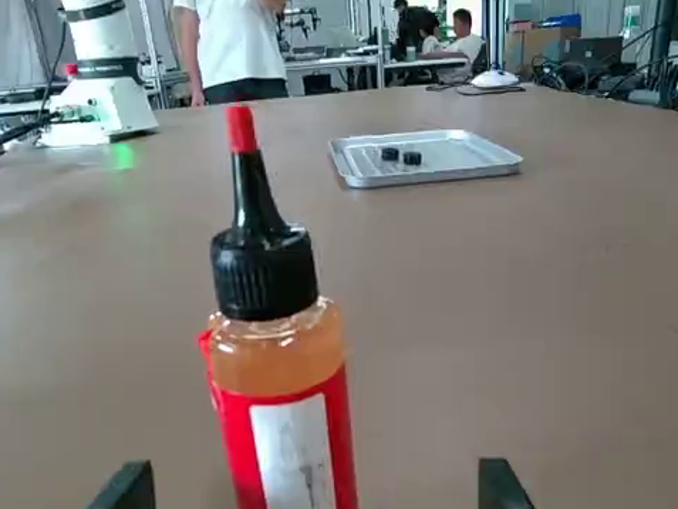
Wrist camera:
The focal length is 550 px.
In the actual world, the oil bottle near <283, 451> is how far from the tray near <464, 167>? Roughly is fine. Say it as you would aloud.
forty-eight centimetres

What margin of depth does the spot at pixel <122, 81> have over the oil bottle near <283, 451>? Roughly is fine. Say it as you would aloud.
ninety-six centimetres

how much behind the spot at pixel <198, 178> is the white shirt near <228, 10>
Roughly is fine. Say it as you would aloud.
one hundred sixty-three centimetres

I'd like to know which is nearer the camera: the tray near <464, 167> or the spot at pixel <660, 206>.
the spot at pixel <660, 206>

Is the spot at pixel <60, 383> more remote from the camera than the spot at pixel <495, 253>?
no

